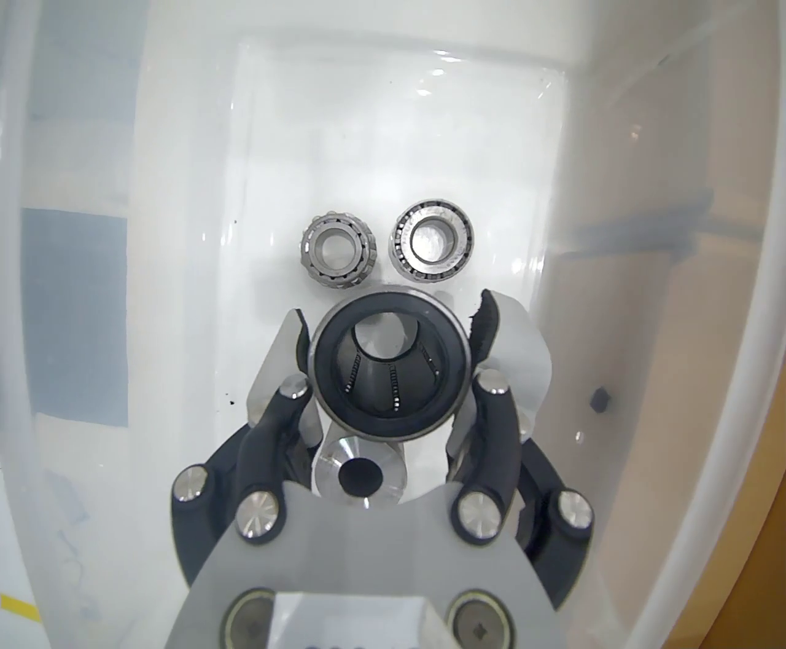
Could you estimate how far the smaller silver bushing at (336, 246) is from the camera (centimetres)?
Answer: 14.8 centimetres
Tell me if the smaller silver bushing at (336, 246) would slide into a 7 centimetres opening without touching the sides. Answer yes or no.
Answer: yes
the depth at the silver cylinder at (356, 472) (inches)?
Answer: 4.6 inches
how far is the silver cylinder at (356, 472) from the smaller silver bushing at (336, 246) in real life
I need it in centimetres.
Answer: 10.2 centimetres
